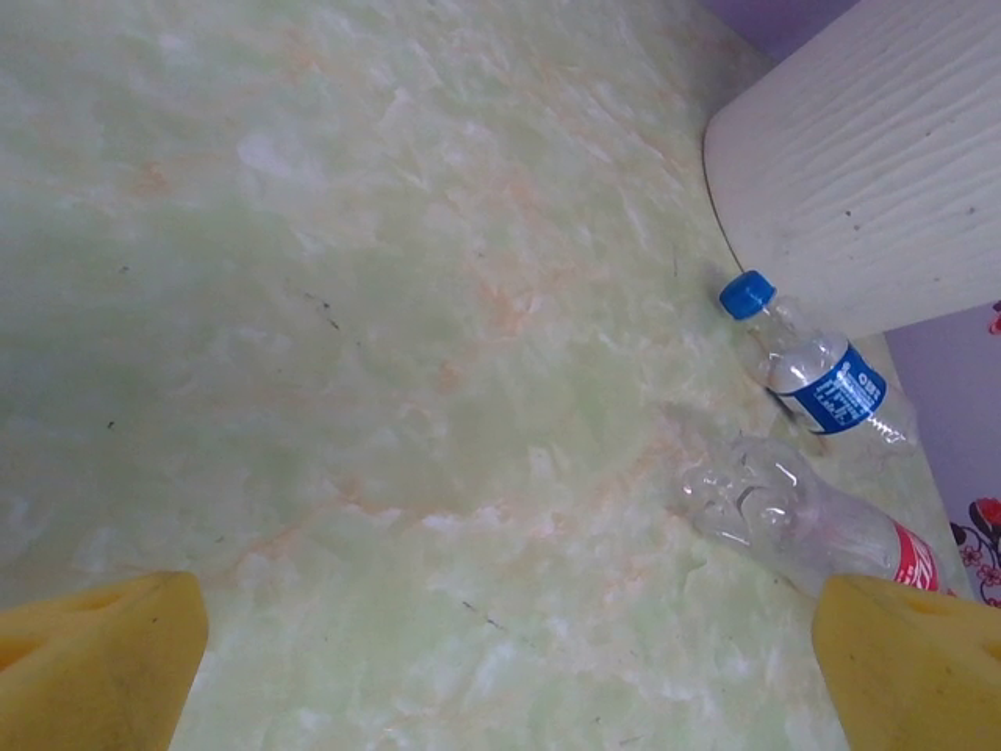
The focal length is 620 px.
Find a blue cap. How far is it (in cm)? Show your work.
Pixel: (748, 293)
Edges: (729, 313), (764, 277)
Size in the image = √((764 − 729)² + (313 − 277)²) = 50 px
True size ≈ 3.0 cm
Distance = focal length × true size / size in the image = 620 × 3.0 / 50 = 37.2 cm
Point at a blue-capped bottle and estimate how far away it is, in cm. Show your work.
Pixel: (804, 363)
Edges: (725, 288), (900, 453)
Size in the image = √((900 − 725)² + (453 − 288)²) = 241 px
True size ≈ 15.8 cm
Distance = focal length × true size / size in the image = 620 × 15.8 / 241 = 40.6 cm
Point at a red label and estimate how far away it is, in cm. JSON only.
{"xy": [915, 571], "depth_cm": 33.3}
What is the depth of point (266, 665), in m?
0.173
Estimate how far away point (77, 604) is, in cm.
7.9
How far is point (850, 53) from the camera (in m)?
0.380
